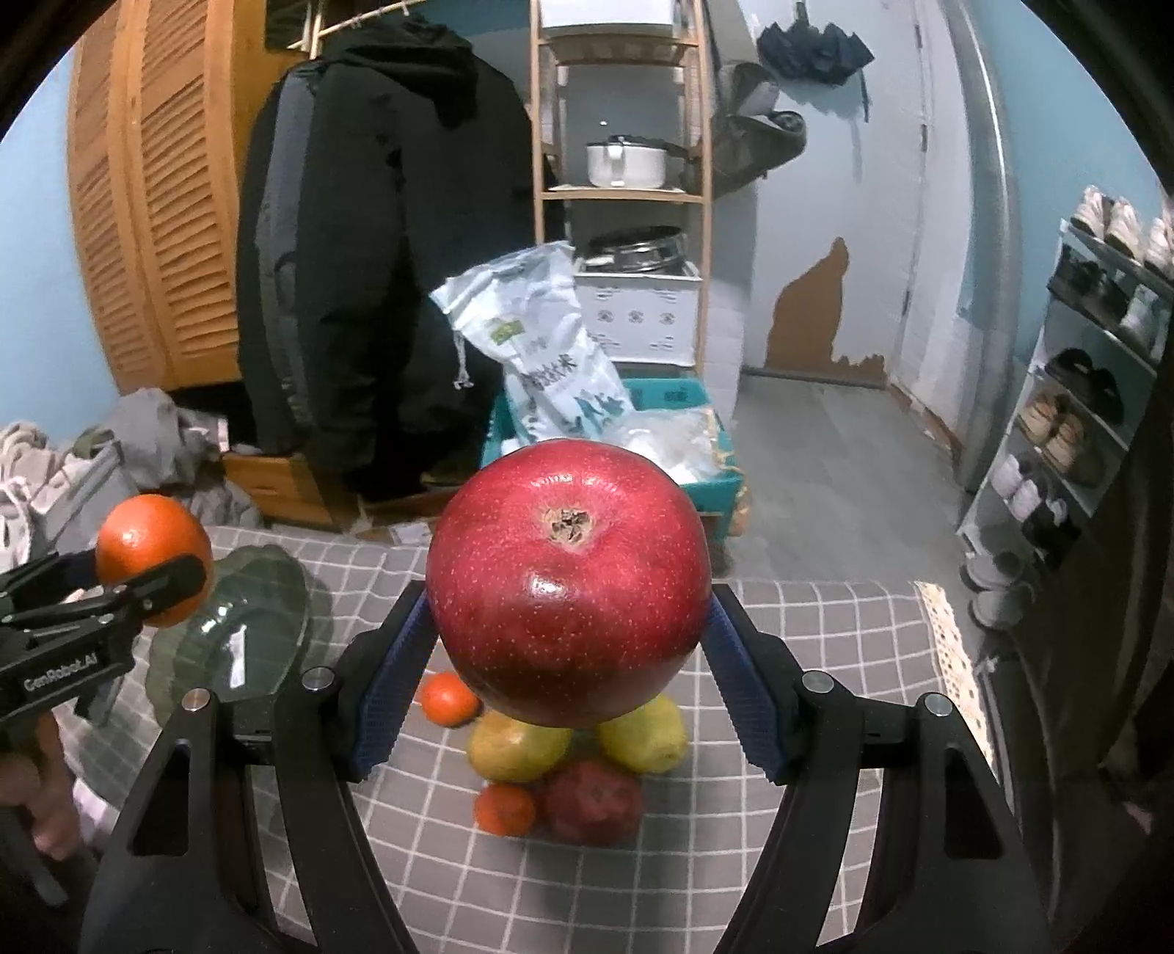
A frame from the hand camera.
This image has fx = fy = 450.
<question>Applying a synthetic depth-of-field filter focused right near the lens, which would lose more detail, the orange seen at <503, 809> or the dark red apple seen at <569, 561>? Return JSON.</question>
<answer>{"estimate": "the orange"}</answer>
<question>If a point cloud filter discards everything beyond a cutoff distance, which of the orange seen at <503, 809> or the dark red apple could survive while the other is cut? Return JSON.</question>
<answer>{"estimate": "the dark red apple"}</answer>
